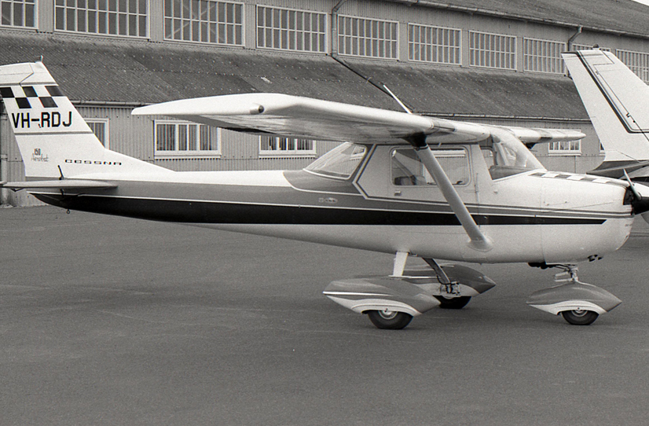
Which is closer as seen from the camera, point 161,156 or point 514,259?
point 514,259

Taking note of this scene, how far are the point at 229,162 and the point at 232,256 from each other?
589 inches

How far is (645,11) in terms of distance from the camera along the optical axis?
199 ft

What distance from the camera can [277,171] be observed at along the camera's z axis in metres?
9.56

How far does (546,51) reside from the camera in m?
44.2

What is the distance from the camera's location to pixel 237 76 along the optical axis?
30.0 meters

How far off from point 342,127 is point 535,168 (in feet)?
7.62

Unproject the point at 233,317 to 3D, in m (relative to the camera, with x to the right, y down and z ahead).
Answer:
(-0.93, 1.08, 8.89)

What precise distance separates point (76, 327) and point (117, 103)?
60.3 ft

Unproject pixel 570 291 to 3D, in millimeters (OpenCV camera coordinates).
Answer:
(2402, 762, 8407)

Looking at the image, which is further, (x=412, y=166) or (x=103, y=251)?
(x=103, y=251)

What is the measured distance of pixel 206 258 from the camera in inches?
545

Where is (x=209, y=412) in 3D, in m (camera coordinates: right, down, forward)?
(-0.73, 1.26, 5.49)

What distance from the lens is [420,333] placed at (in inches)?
321

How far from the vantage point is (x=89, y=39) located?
93.6 ft

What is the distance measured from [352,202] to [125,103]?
59.8ft

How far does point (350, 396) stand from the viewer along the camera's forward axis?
5882 mm

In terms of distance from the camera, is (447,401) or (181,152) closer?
(447,401)

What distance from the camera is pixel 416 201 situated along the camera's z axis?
8903 mm

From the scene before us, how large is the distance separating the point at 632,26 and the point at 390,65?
68.2 feet

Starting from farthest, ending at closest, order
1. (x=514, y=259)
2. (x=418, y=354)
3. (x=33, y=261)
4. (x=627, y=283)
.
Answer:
(x=33, y=261), (x=627, y=283), (x=514, y=259), (x=418, y=354)

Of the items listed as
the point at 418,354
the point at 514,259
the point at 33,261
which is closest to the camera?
the point at 418,354

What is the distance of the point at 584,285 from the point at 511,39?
35695 mm
